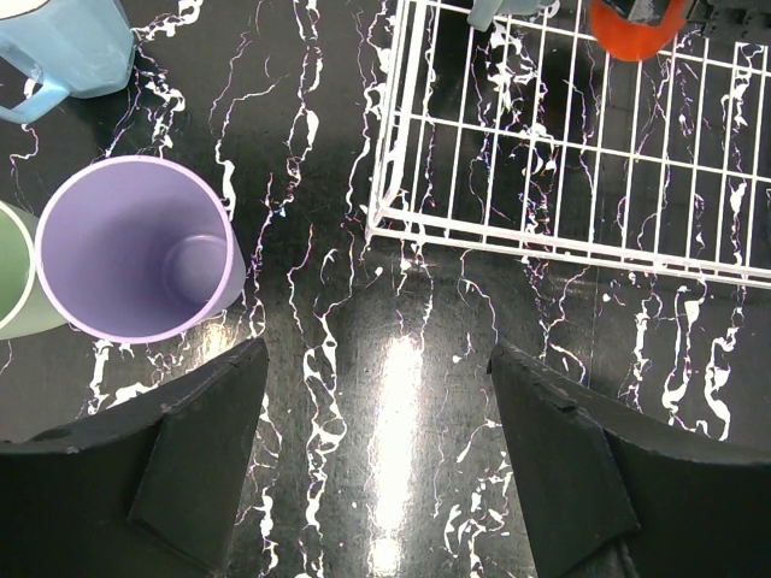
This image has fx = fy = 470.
Between the green cup near [28, 312] and the light blue mug near [74, 45], the one farther from the gripper's fingertips is the light blue mug.
Sliding the light blue mug near [74, 45] over to the purple cup near [140, 259] would move it in the image in this vertical direction: down.
To reach the horizontal middle of the picture, the purple cup near [140, 259] must slide right.
